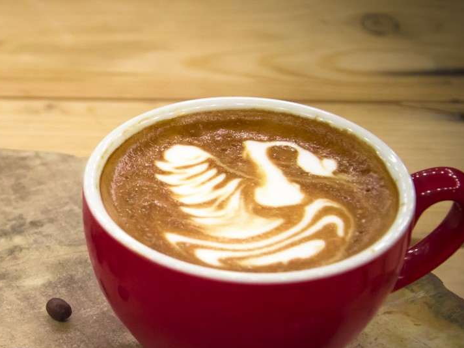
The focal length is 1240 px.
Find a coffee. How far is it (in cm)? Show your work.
Position in the image: (250, 191)
Edge pixels: (100, 182), (397, 201)
Span in the image = √((397 − 100)² + (201 − 182)²) = 298 px
Real span ≈ 9.3 cm
Distance from the camera = focal length × real span ÷ span in the image = 1240 × 9.3 ÷ 298 = 38.7 cm
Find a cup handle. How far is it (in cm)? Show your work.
Position in the image: (450, 225)
Edge pixels: (397, 289), (458, 170)
Span in the image = √((458 − 397)² + (289 − 170)²) = 134 px
Real span ≈ 4.1 cm
Distance from the camera = focal length × real span ÷ span in the image = 1240 × 4.1 ÷ 134 = 37.9 cm
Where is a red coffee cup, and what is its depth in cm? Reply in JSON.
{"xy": [267, 303], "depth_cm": 34.6}
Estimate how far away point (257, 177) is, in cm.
39.4
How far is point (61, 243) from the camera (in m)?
0.447
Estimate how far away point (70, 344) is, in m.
0.404
